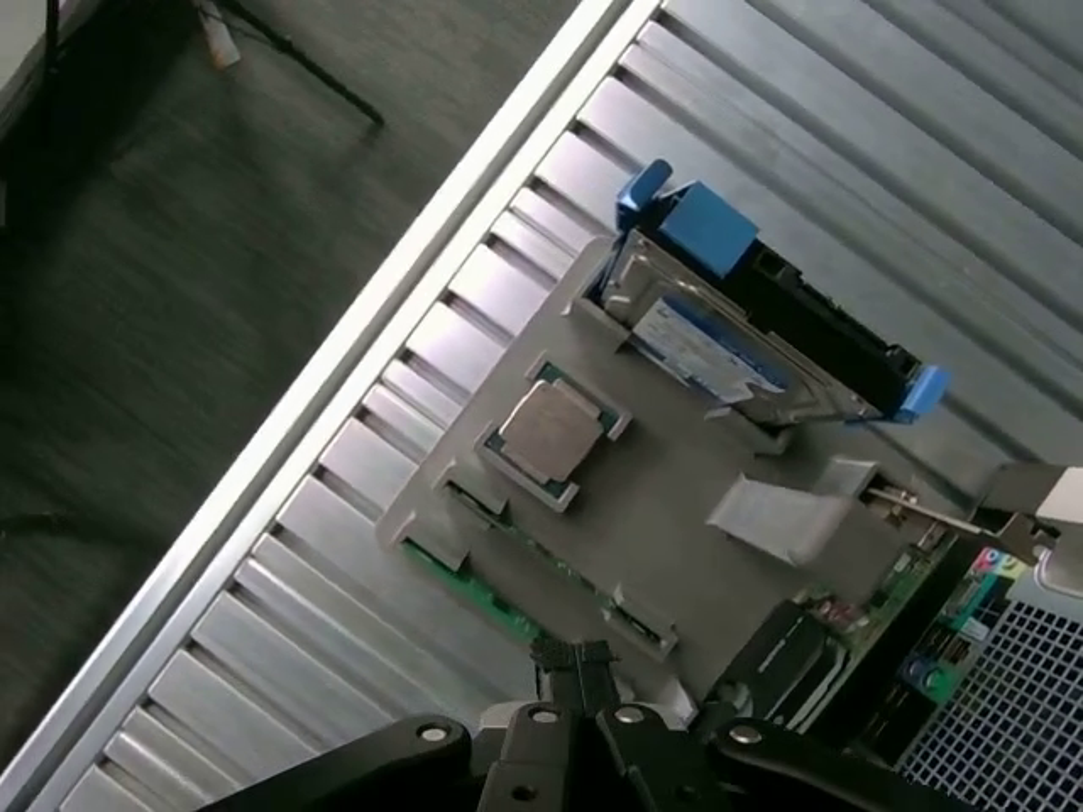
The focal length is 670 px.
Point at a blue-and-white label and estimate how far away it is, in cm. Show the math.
Position in the image: (694, 354)
Edges: (646, 313), (753, 393)
Size in the image = √((753 − 646)² + (393 − 313)²) = 134 px
Real size ≈ 5.6 cm
Depth = focal length × real size ÷ size in the image = 670 × 5.6 ÷ 134 = 28.0 cm
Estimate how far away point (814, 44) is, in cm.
37.6
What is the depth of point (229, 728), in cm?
36.2
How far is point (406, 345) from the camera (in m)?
0.369
